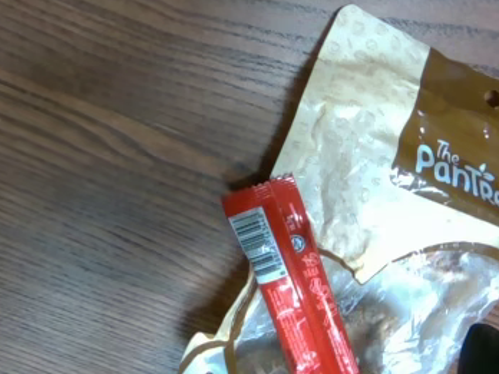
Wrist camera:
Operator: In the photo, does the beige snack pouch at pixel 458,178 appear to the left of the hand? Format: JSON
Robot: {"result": false}
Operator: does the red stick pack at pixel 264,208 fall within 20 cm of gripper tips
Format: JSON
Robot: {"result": true}
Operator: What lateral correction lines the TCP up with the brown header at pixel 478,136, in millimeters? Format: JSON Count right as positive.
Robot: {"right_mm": 115}
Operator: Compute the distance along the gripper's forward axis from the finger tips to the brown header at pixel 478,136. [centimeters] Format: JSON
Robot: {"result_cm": 11.3}
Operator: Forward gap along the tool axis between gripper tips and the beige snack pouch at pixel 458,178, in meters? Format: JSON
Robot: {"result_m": 0.103}
